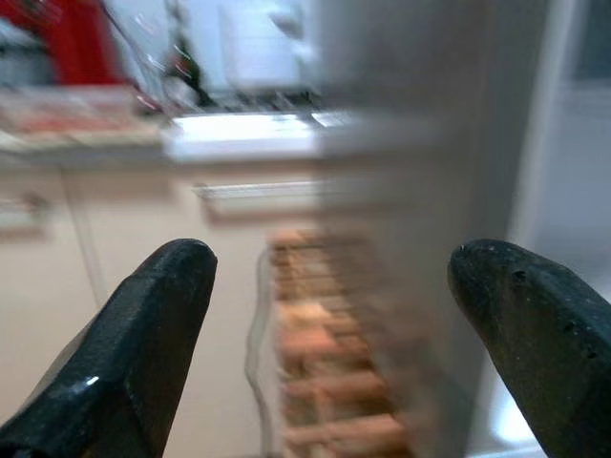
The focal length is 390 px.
Query: What's the distance from my viewpoint to the spot at pixel <347, 304>? Answer in a sentence.
Result: From the lens, the spot at pixel <347, 304> is about 41.6 cm away.
Query: Which is closest to the camera between the spot at pixel <299, 259> and the spot at pixel <179, 340>? Answer in a sentence.
Result: When the spot at pixel <299, 259> and the spot at pixel <179, 340> are compared by distance to the camera, the closer is the spot at pixel <179, 340>.
Query: Are the camera and the spot at pixel <325, 326> more than 17 cm apart? (yes/no)
Result: Yes
Query: The spot at pixel <265, 78> is less than 60 cm from camera, true? (yes/no)
Result: No
Query: Find the depth of the spot at pixel <290, 323>. Answer in a sentence.
Result: Looking through the camera, the spot at pixel <290, 323> is about 39.8 cm away.
Query: I'd like to know the distance between the spot at pixel <325, 326> and the spot at pixel <179, 340>. Answer in a sentence.
Result: The real-world distance between the spot at pixel <325, 326> and the spot at pixel <179, 340> is approximately 32.7 cm.
Query: From the camera's point of view, is the spot at pixel <127, 121> more than 33 cm away? (yes/no)
Result: Yes
Query: how far away is the spot at pixel <290, 323> from the spot at pixel <299, 259>
Answer in a sentence.
Result: Measured point to point, the spot at pixel <299, 259> and the spot at pixel <290, 323> are 15.4 cm apart.
